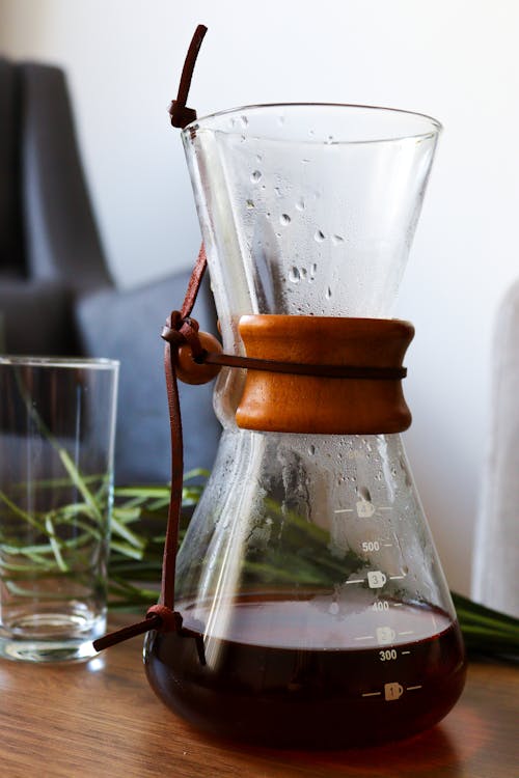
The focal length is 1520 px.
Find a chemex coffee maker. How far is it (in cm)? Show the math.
Pixel: (302, 438)
Endpoints: (302, 106), (307, 744)
Span in the image = sqrt((307 - 302)^2 + (744 - 106)^2) = 638 px
Actual span ≈ 22.3 cm
Depth = focal length * actual span / span in the image = 1520 * 22.3 / 638 = 53.1 cm
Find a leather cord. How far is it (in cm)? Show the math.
Pixel: (171, 540)
Endpoints: (156, 628), (202, 245)
Span in the image = sqrt((202 - 156)^2 + (628 - 245)^2) = 386 px
Actual span ≈ 13.7 cm
Depth = focal length * actual span / span in the image = 1520 * 13.7 / 386 = 53.9 cm
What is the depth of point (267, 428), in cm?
53.0
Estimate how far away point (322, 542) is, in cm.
52.1
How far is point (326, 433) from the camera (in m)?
0.524
